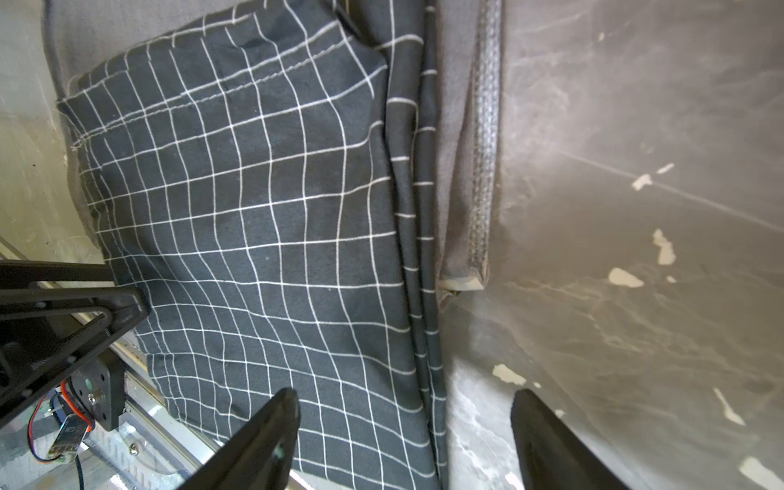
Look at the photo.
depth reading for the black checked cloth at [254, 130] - 11.8 centimetres
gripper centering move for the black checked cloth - left 6.3 centimetres, up 7.7 centimetres
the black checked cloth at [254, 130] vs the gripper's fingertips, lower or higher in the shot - higher
